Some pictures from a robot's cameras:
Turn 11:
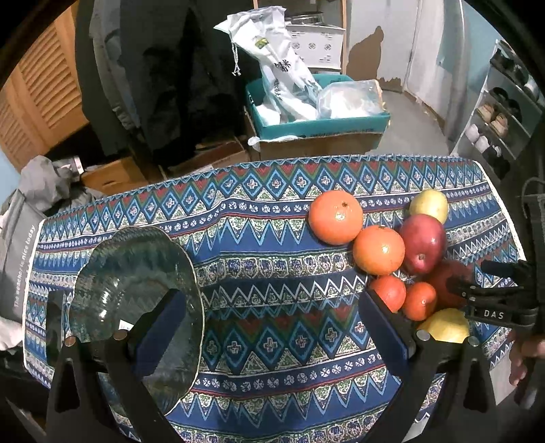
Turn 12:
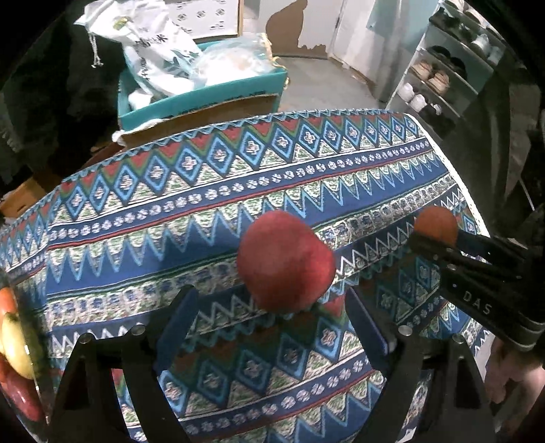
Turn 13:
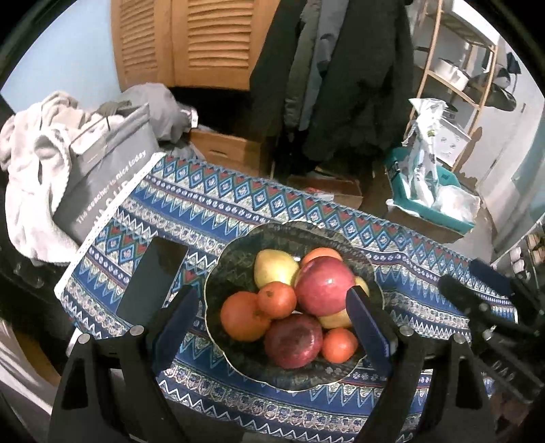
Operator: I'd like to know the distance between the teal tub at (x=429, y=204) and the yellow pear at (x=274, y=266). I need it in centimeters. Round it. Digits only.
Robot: 56
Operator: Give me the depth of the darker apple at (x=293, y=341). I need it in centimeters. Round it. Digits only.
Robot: 21
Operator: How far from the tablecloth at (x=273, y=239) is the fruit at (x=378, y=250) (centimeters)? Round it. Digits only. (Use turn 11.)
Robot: 12
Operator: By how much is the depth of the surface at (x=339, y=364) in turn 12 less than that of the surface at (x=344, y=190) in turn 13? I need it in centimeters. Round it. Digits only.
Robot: 61
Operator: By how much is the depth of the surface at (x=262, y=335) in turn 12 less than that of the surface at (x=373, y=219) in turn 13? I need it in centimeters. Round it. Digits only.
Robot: 22
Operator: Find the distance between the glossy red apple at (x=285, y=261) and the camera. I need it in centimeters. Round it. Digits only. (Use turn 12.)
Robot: 12
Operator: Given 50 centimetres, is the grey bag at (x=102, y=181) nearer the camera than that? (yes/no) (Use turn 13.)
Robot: yes
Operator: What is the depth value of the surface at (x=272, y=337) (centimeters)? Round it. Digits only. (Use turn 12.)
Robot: 16
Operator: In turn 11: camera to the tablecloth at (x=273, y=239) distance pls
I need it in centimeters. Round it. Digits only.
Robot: 25
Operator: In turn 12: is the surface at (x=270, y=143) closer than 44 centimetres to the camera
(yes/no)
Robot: yes
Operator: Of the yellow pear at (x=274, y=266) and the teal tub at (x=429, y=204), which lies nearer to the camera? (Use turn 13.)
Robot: yellow pear
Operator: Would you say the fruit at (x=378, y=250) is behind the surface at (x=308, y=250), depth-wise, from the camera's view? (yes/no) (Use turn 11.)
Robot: no
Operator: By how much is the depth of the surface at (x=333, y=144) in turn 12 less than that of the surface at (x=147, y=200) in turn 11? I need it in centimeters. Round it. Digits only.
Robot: 5
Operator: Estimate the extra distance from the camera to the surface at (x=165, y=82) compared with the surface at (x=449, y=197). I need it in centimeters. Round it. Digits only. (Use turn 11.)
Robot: 7
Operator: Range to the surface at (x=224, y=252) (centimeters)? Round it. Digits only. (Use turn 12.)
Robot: 18
